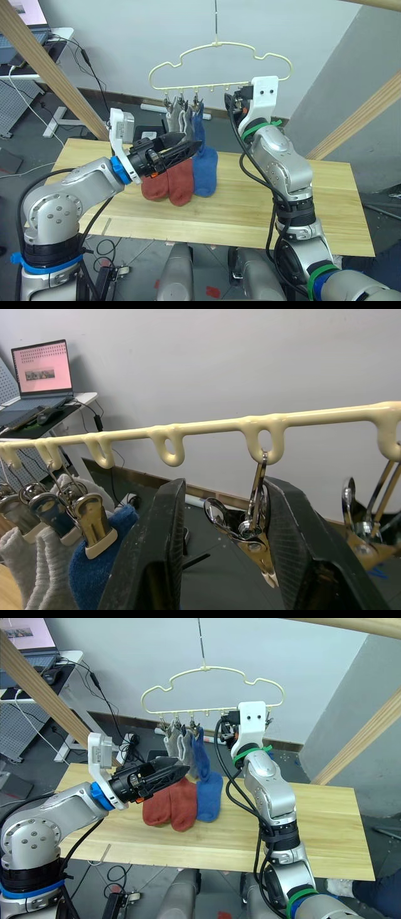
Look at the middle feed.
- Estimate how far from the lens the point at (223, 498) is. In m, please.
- The camera is 1.138 metres from the point at (223, 498).
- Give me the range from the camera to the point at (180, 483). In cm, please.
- Maybe 9.2 centimetres.
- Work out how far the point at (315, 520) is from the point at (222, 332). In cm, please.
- My estimate is 76.7 centimetres.
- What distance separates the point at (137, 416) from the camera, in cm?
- The depth is 108.7 centimetres.
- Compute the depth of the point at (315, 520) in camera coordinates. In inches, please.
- Roughly 2.7 inches.
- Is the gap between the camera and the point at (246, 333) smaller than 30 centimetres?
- Nope
